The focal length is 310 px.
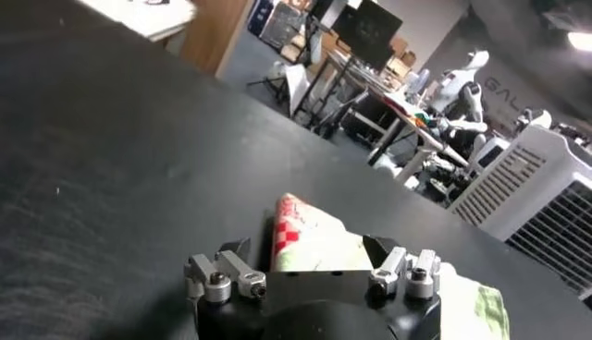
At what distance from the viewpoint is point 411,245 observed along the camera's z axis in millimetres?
443

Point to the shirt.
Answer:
(319, 244)

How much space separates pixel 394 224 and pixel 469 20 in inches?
291.02

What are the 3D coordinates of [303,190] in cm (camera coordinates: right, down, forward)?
(0.9, 2.5, 38.9)

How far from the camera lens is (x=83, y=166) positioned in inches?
8.84

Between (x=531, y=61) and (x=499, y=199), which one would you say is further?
(x=531, y=61)

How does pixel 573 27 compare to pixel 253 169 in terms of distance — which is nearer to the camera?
pixel 253 169

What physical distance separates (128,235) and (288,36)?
630.2cm

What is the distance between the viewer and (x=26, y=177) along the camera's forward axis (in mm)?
192

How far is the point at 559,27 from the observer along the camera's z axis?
5637 mm

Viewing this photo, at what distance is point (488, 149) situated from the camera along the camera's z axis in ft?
6.447

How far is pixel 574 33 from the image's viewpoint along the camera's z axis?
220.05 inches

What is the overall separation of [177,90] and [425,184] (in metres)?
3.360

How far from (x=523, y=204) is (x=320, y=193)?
1251mm

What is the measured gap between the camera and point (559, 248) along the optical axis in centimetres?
127.1

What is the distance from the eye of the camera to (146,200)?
0.233 meters

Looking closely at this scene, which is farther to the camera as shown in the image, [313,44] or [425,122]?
[313,44]

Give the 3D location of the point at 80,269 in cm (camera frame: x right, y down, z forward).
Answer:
(-12.1, 5.5, 16.8)
